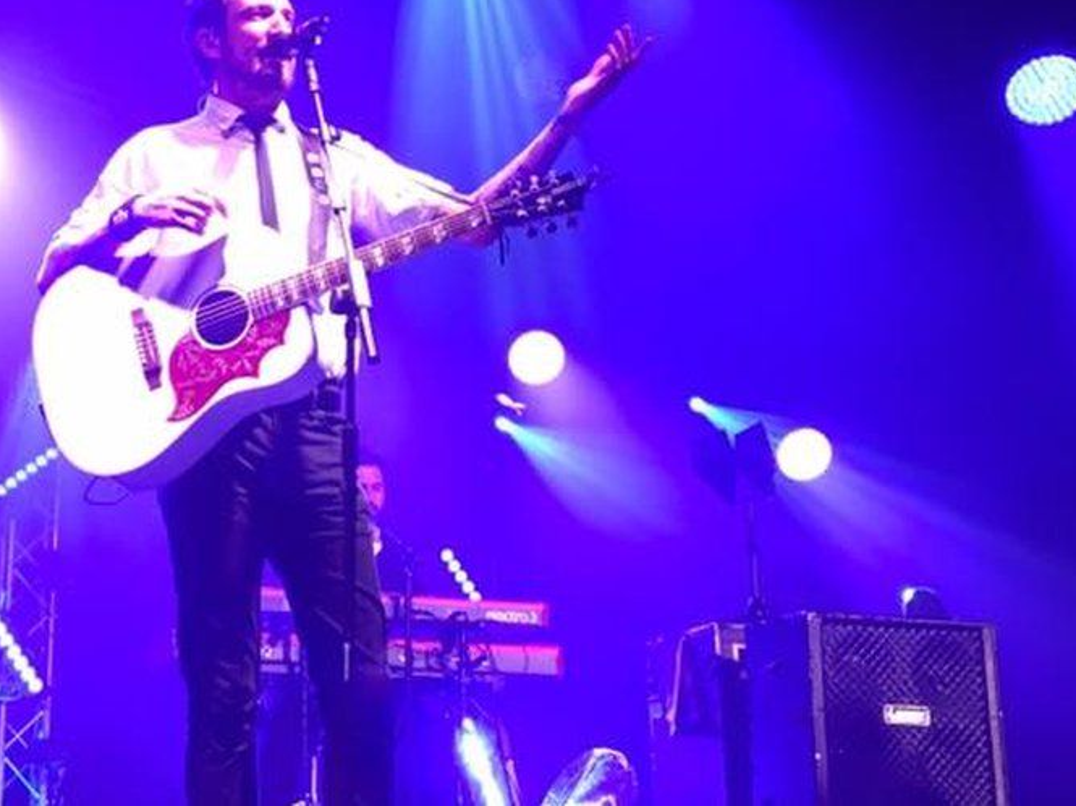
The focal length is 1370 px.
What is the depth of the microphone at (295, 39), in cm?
368.6
